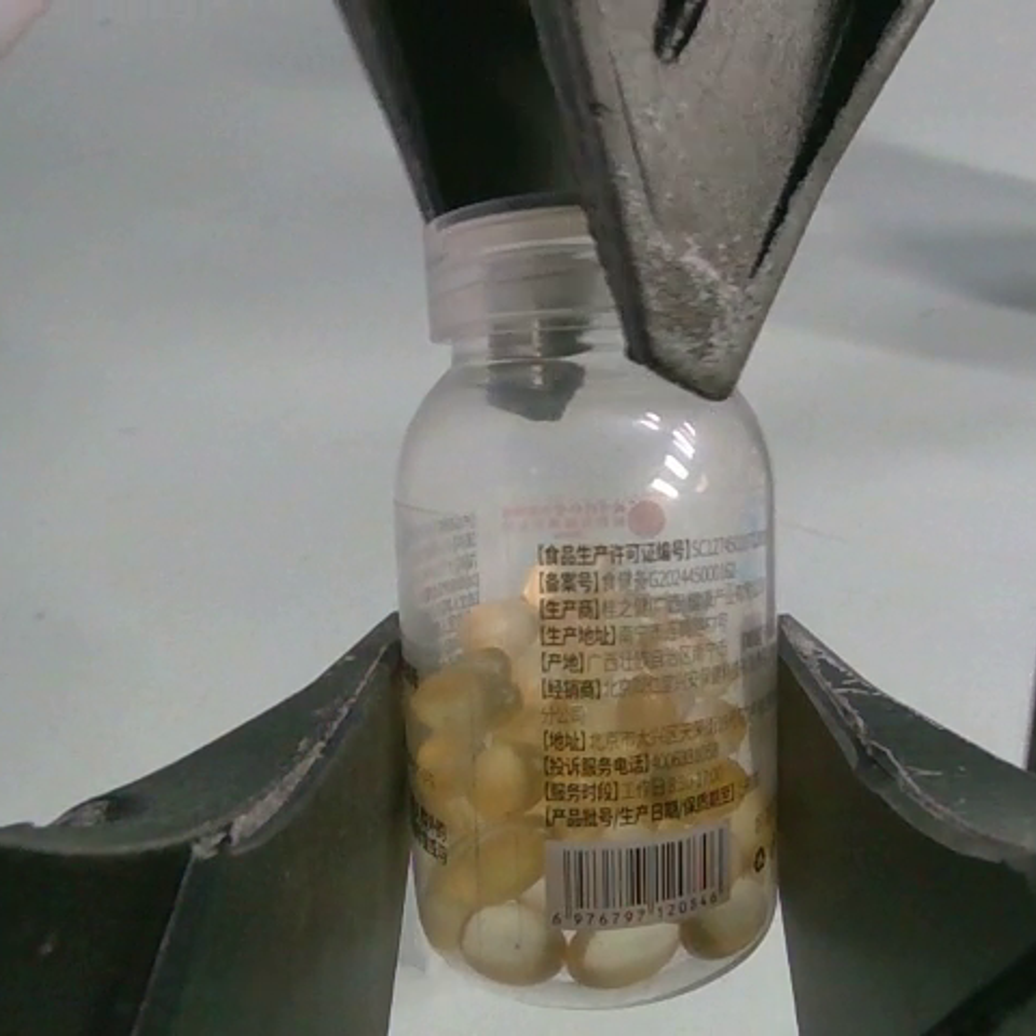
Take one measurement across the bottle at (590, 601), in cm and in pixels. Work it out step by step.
Real size ≈ 4.7 cm
Endpoints: (400, 607), (774, 596)
Size in pixels = √((774 − 400)² + (607 − 596)²) = 374 px
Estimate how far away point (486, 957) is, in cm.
10.9
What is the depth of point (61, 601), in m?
0.444
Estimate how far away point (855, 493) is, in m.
0.459
